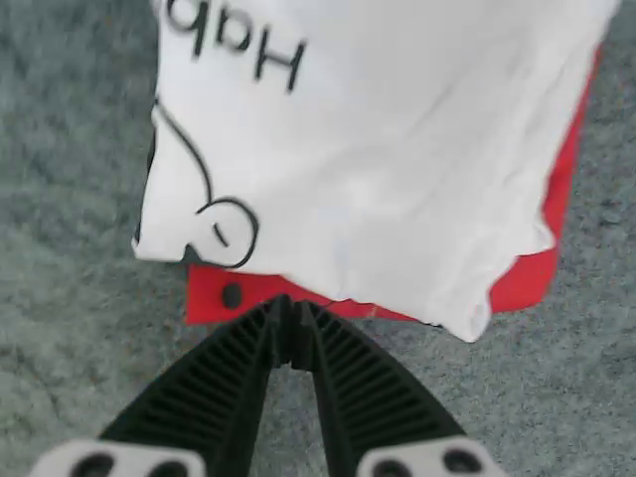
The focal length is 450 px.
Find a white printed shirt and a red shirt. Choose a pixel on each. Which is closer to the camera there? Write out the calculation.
White printed shirt: at (378, 149), depth ≈ 16.9 cm
Red shirt: at (517, 283), depth ≈ 19.7 cm
Depths: 16.9 < 19.7
Closer: white printed shirt
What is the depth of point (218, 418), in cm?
8.6
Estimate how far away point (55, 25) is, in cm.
19.9
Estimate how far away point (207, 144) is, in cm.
16.2
